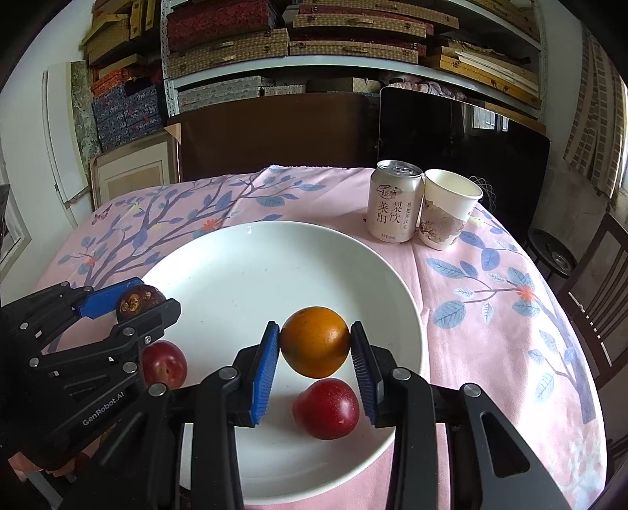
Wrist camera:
Q1. Depth check: is the spot at <231, 70> in front of the spot at <441, 234> from the camera's point of view? (yes/no)
A1. No.

Q2. What's the distance to the spot at <482, 305> from the camera position (millimeters)? Use a full sentence.
A2. The distance between the lens and the spot at <482, 305> is 203 mm.

Q3. I want to know how far the spot at <158, 159> is from the camera. Measure in millimeters. Use a full sentence.
A3. The camera depth at the spot at <158, 159> is 863 mm.

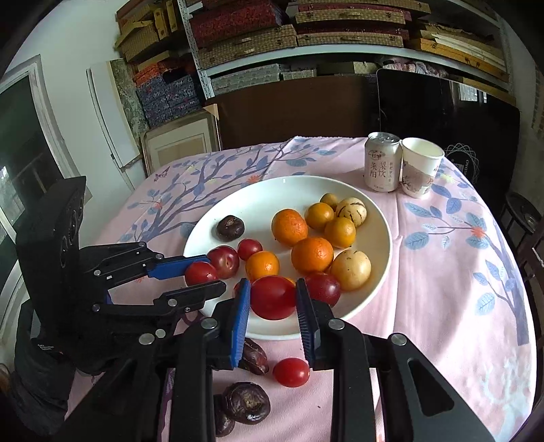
Q4. Depth check: is the spot at <177, 249> in front of the spot at <320, 58> from the camera's point of view? (yes/no)
A4. Yes.

Q5. What's the distance to the spot at <189, 75> from the camera position (millimeters)? Use a full sentence.
A5. The distance between the lens and the spot at <189, 75> is 967 mm.

Q6. I want to know how far the spot at <245, 66> is from the camera. Measure in millimeters. Use a full sentence.
A6. The camera depth at the spot at <245, 66> is 877 mm.

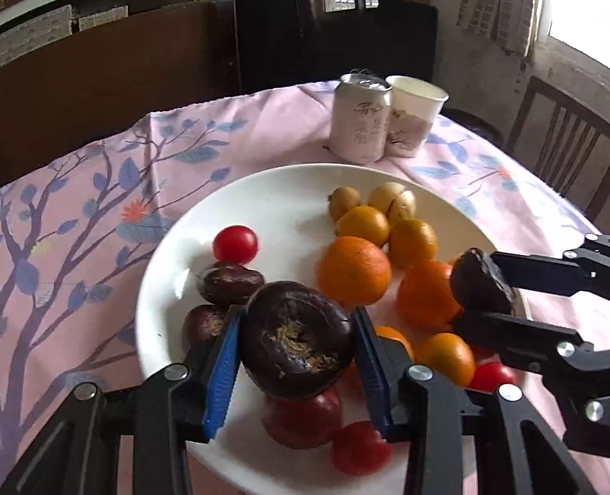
Q7. Depth check: is the spot at <443, 343> in front of the spot at <253, 276> from the camera's point of view? (yes/no)
A7. Yes.

Q8. What's the distance to the spot at <342, 109> from the camera position (millimeters)? Use a full sentence.
A8. The distance between the lens and the spot at <342, 109> is 298 mm.

Q9. I want to know how far the spot at <490, 84> is from the camera. Measure in millimeters. Use a full sentence.
A9. The camera depth at the spot at <490, 84> is 1111 mm.

